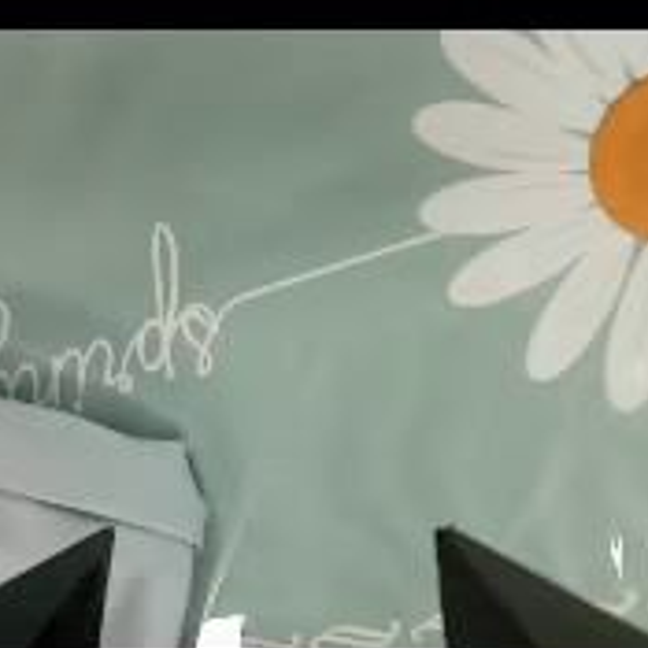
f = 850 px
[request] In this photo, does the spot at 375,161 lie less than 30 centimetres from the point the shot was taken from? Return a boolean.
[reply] true
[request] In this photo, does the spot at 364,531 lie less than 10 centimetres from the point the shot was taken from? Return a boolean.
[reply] false
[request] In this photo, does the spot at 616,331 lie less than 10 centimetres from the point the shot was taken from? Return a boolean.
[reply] false
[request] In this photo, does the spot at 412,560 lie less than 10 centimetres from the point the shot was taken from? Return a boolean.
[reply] false
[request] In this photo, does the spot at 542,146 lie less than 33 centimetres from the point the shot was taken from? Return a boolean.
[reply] true
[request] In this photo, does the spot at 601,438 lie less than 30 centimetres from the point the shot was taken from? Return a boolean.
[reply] true
